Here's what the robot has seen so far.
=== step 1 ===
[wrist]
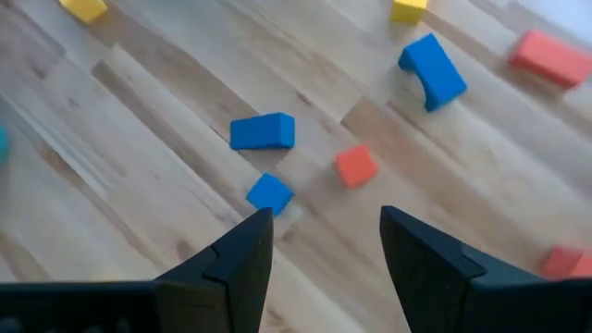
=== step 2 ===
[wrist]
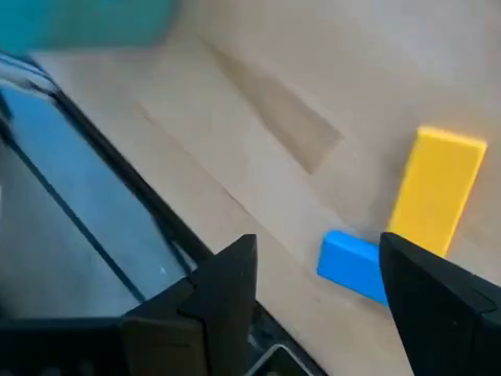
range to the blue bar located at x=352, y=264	17.9 centimeters
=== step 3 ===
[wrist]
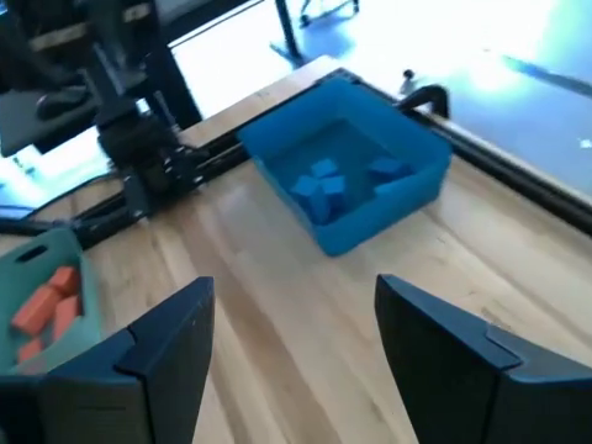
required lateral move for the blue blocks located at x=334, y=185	Right
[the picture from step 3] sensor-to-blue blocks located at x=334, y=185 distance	51.3 centimeters
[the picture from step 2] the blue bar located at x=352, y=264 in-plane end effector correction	Right 2.2 centimeters, down 4.5 centimeters
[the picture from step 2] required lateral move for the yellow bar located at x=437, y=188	Right
